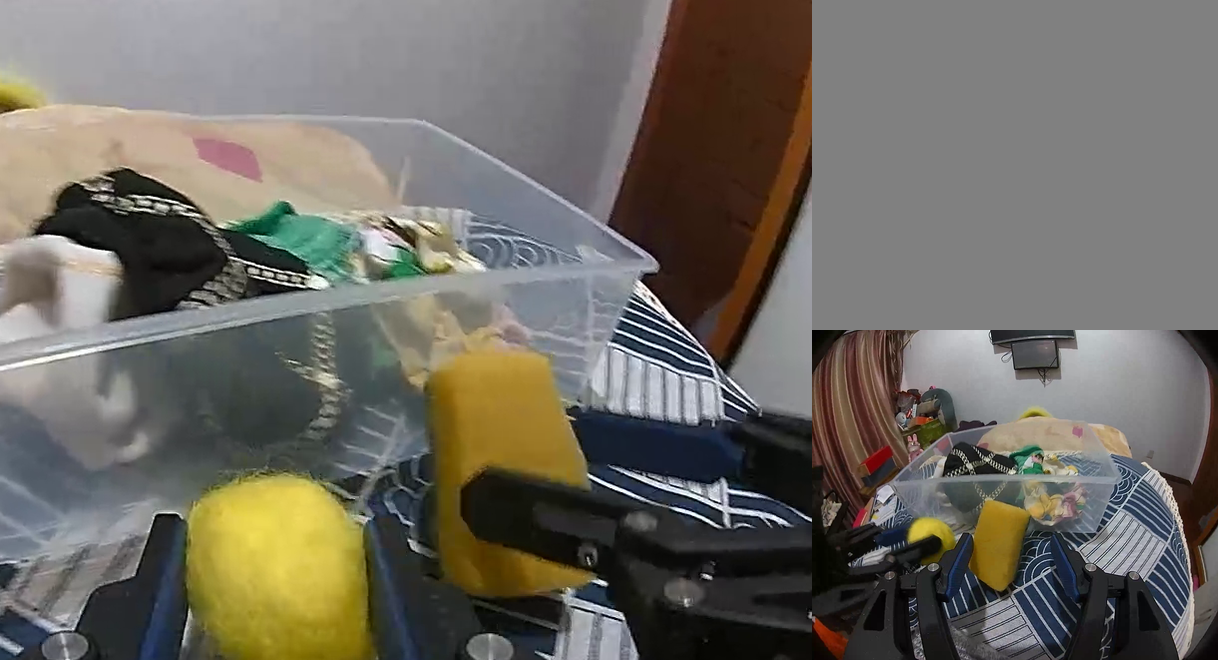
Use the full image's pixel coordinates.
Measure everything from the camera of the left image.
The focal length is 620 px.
Could you estimate how far the yellow felt ball at pixel (279, 590) is from the camera? Answer in cm. Answer: Approx. 9.5 cm
Find the distance between the spot at pixel (609, 313) and the yellow felt ball at pixel (279, 590). Answer in cm. Answer: Approx. 17.4 cm
Is the spot at pixel (84, 321) further back in the scene than the spot at pixel (609, 313)? Answer: No
So how far away from us is the spot at pixel (550, 132) in this picture? Answer in cm. Answer: Approx. 210.7 cm
How distant is the spot at pixel (2, 42) from the spot at pixel (84, 321)? Answer in cm. Answer: Approx. 142.7 cm
I need the actual distance from the spot at pixel (42, 383) to the spot at pixel (550, 132), not the on-screen one. Answer in cm. Answer: Approx. 221.2 cm
what depth is the spot at pixel (2, 42) at
Answer in cm. Answer: Approx. 108.5 cm
What distance is the spot at pixel (42, 383) from the camera at? Answer in cm. Answer: Approx. 10.7 cm
